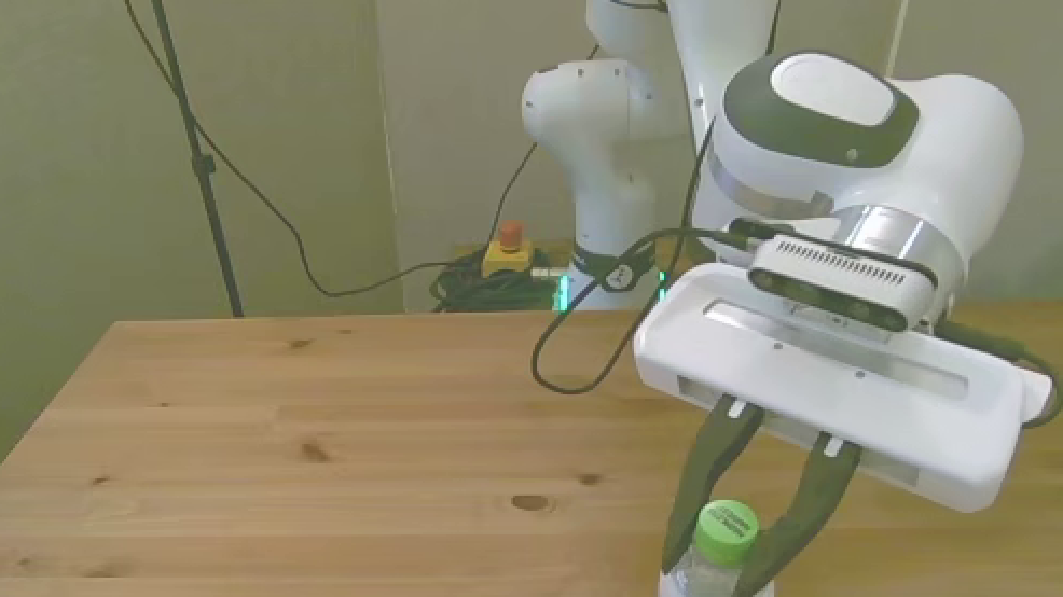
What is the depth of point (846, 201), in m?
0.475
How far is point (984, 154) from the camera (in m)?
0.466
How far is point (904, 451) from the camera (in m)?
0.401
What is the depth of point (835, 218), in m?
0.471
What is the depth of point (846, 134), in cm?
46.4
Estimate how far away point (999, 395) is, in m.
0.401
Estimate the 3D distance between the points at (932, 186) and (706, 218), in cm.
14.1
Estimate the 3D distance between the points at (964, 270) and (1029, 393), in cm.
8.6
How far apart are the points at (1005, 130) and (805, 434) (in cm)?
21.2
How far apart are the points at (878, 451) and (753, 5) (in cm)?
37.8
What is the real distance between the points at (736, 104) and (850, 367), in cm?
17.1
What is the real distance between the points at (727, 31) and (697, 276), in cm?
25.6
